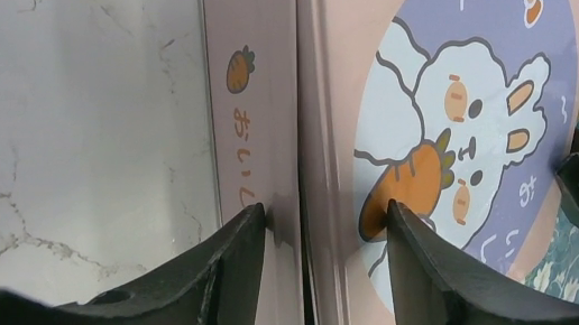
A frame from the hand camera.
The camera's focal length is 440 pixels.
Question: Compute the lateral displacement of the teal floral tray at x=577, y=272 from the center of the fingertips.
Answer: right 26.7 cm

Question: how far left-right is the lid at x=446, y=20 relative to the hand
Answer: right 4.2 cm

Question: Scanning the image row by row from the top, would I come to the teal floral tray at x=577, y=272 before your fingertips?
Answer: no

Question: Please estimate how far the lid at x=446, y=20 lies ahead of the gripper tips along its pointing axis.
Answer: 5.1 cm

